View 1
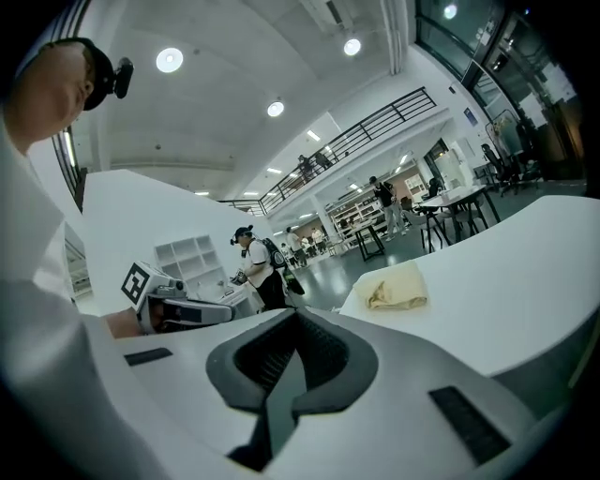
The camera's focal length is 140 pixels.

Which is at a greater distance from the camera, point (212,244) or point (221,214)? Point (221,214).
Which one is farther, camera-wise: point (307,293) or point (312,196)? Point (312,196).
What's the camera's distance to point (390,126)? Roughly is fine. 336 centimetres.
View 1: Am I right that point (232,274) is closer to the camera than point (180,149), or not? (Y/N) Y.
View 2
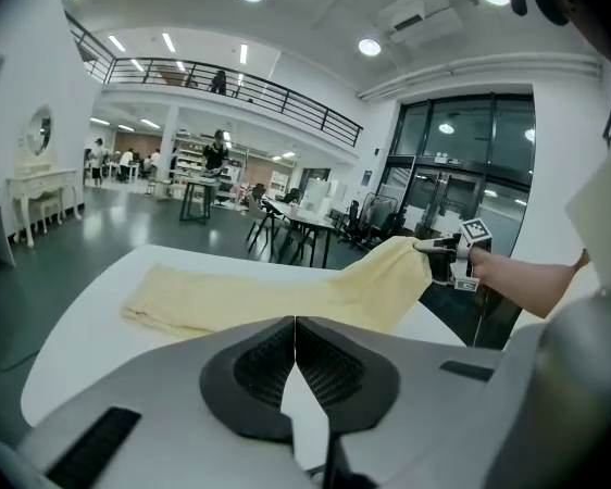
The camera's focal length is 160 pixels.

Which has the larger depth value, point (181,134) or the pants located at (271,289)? Point (181,134).
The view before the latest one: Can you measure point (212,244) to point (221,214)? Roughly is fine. 86 centimetres.
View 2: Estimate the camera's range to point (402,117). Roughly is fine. 379 centimetres.
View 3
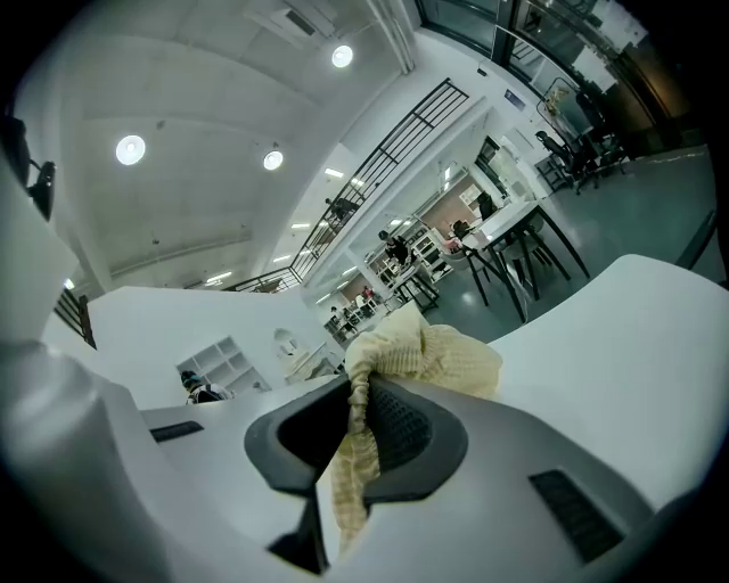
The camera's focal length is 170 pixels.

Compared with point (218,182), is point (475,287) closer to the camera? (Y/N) Y.
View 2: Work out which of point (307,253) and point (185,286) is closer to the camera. Point (185,286).
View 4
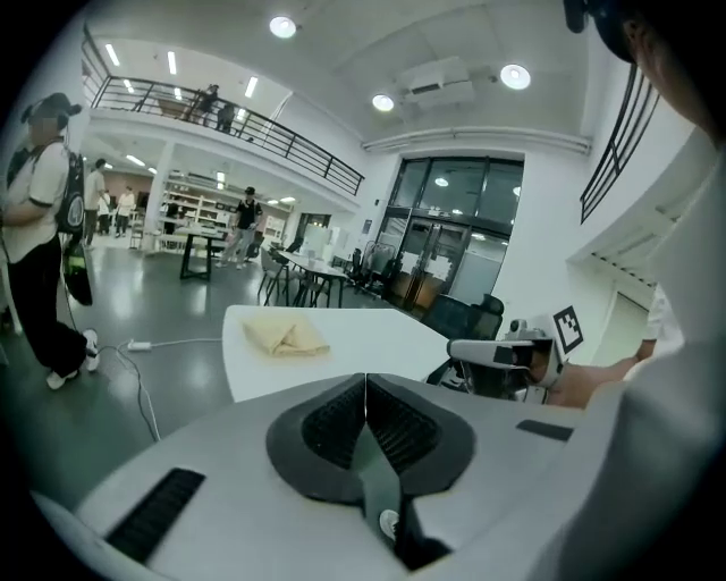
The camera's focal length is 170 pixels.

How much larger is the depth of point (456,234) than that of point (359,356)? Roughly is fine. 318 centimetres.
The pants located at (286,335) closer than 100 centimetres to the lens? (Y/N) Y.
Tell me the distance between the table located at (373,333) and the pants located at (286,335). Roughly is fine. 47 centimetres.
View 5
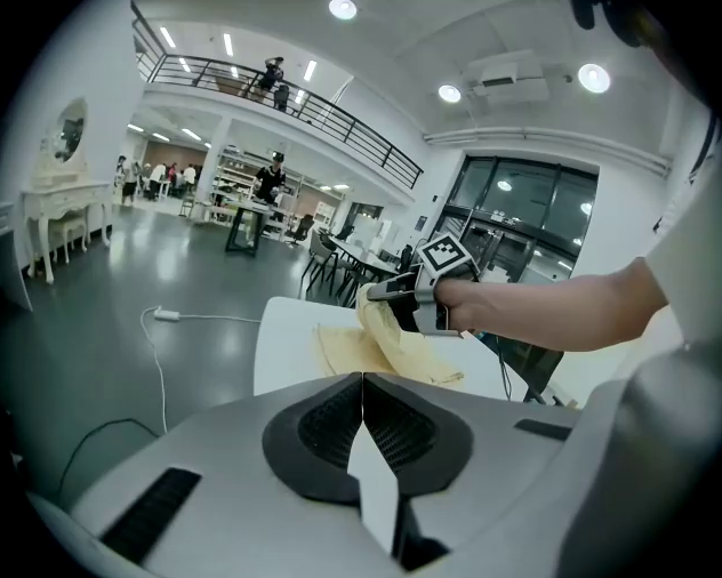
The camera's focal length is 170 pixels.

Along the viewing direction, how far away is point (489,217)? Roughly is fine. 337 centimetres.
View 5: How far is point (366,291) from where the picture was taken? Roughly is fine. 35 centimetres.
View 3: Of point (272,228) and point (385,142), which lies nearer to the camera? Point (385,142).
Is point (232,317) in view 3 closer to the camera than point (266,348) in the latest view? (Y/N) N.
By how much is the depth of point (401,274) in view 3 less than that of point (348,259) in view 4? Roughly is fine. 246 centimetres.
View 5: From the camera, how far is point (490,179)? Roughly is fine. 347 centimetres.
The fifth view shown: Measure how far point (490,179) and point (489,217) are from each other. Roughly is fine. 125 centimetres.
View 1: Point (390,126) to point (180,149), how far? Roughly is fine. 755 centimetres.
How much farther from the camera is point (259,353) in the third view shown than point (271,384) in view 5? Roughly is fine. 244 centimetres.
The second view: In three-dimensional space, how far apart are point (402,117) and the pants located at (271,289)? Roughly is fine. 595 centimetres.
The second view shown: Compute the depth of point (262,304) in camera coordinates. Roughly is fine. 42 centimetres.
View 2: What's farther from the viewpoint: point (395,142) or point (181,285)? Point (395,142).
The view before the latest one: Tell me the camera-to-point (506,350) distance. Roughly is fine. 17 centimetres.
